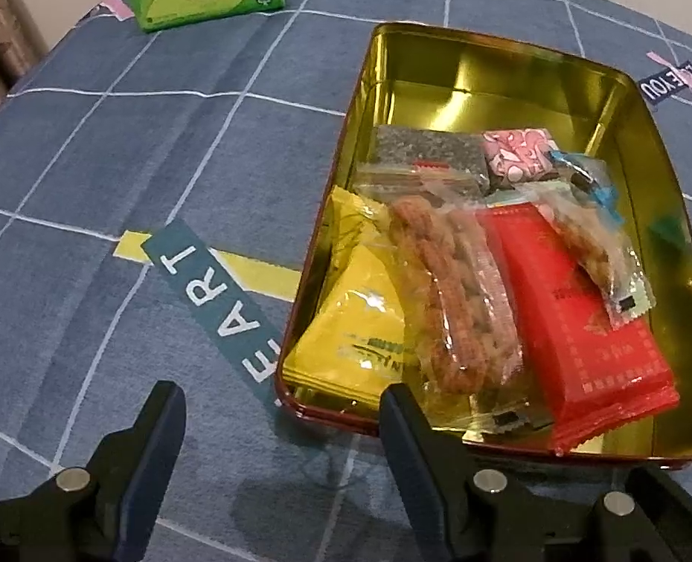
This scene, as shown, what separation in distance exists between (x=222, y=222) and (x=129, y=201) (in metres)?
0.07

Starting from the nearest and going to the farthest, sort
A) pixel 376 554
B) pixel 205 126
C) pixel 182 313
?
pixel 376 554, pixel 182 313, pixel 205 126

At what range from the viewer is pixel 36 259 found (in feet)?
0.74

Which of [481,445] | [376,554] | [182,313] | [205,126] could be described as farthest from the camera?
[205,126]

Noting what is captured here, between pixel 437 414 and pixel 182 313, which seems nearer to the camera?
pixel 437 414

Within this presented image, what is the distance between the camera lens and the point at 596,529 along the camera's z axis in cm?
6.5

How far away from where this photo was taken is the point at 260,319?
0.21 meters

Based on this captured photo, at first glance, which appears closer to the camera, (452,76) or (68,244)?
(68,244)

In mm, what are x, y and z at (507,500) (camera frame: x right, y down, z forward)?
(30, 40, 73)

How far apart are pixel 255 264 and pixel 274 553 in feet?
0.45

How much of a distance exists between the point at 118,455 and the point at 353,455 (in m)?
0.12

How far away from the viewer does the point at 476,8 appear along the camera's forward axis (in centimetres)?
35.5

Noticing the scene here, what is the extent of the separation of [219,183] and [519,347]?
18.4 centimetres

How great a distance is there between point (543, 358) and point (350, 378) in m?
0.07

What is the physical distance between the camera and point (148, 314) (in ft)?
0.69

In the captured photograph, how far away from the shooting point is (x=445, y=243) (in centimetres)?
16.0

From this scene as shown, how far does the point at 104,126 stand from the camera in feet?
0.93

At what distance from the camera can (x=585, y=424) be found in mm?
134

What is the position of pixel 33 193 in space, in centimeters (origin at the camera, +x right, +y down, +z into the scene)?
(-21.1, -6.0, 25.5)

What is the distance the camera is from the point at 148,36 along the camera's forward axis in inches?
13.58

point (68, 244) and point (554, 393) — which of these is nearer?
point (554, 393)

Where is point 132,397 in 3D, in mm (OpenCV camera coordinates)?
(-96, 55, 189)

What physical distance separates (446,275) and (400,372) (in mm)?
38
